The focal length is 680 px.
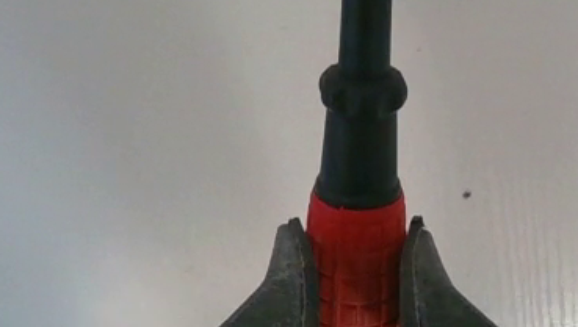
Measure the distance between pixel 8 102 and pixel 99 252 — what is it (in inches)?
2.49

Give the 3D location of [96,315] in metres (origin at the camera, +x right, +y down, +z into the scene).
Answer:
(-0.074, 0.060, 0.276)

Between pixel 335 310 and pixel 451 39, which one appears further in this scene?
pixel 451 39

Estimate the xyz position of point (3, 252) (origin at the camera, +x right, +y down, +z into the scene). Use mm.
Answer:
(-106, 34, 268)

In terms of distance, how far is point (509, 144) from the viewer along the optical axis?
8.63 inches

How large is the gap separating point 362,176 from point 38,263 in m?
0.188

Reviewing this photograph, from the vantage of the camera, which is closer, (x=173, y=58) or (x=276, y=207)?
(x=173, y=58)

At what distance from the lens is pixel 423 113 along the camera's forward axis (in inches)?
8.61

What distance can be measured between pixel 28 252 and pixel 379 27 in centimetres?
20.0

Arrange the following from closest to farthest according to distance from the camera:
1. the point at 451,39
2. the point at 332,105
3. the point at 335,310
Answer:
1. the point at 335,310
2. the point at 332,105
3. the point at 451,39

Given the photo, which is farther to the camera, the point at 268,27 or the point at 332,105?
the point at 268,27

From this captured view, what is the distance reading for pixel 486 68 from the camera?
8.21 inches

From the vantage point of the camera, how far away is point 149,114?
0.764ft

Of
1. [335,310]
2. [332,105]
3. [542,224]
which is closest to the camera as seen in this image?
[335,310]

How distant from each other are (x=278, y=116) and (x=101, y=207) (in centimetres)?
7.5

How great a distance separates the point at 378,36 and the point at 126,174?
0.154 metres

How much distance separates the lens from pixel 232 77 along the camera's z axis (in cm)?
22.3

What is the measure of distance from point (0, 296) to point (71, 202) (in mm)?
56

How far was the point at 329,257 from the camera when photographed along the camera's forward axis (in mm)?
120

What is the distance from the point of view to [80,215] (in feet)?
0.837

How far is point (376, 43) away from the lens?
0.111 m

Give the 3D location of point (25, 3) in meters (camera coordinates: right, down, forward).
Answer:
(-0.081, -0.050, 0.221)

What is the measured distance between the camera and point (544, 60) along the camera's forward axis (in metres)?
0.205
